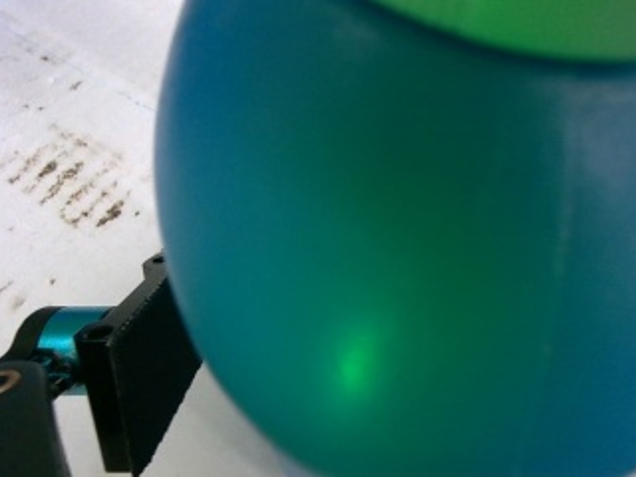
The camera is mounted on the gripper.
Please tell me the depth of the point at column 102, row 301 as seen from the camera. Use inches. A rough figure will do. 8 inches.
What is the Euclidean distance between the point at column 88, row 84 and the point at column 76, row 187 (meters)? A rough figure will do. 0.07 meters.
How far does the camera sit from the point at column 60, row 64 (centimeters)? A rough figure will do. 26 centimeters.
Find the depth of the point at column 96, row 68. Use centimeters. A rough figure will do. 26 centimeters.
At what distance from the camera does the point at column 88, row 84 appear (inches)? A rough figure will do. 10 inches.
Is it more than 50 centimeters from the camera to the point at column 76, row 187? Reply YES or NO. NO.
